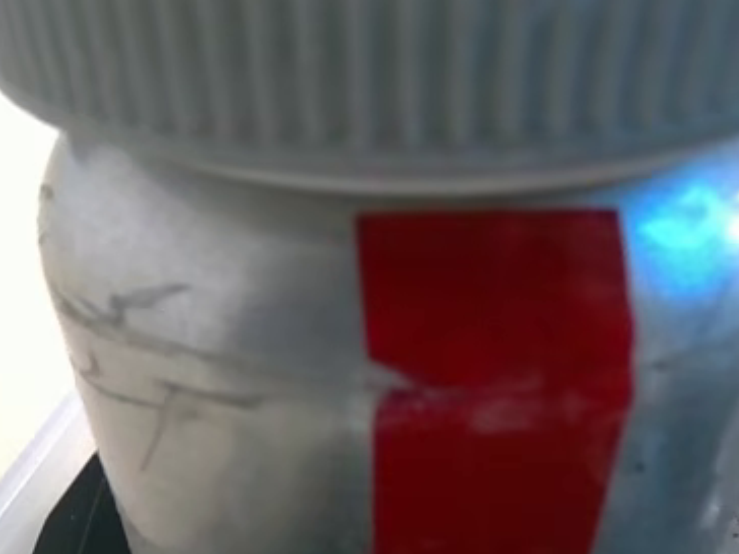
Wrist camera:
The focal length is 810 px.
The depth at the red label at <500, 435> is 52 mm.
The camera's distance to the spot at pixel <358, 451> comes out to 52 mm.
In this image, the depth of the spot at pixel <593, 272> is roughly 50 mm.
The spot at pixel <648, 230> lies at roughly 51 mm from the camera.
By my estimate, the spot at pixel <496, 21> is 43 mm from the camera.
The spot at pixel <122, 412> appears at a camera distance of 59 mm.
